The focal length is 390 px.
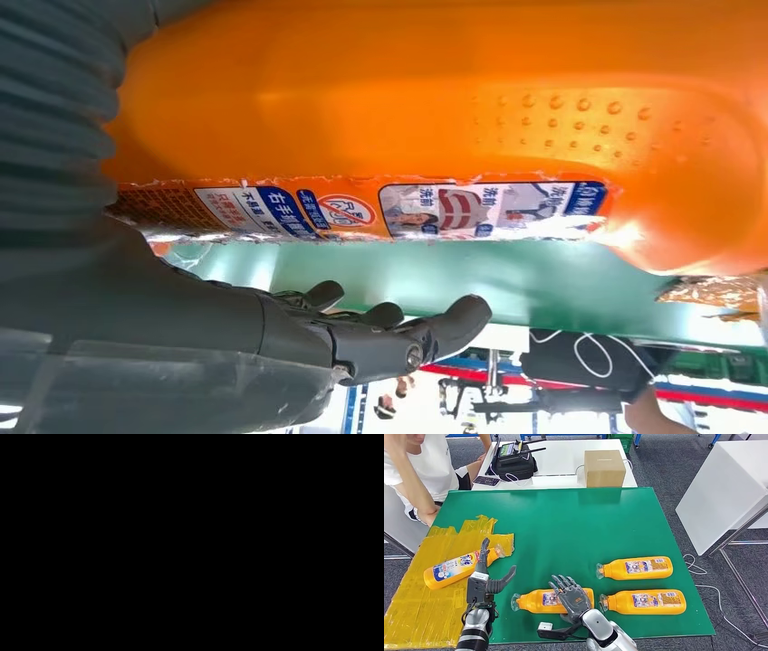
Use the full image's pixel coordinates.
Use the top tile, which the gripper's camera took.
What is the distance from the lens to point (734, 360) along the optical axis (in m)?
1.862

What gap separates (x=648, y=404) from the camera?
967 mm

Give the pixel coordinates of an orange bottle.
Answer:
(408, 100)
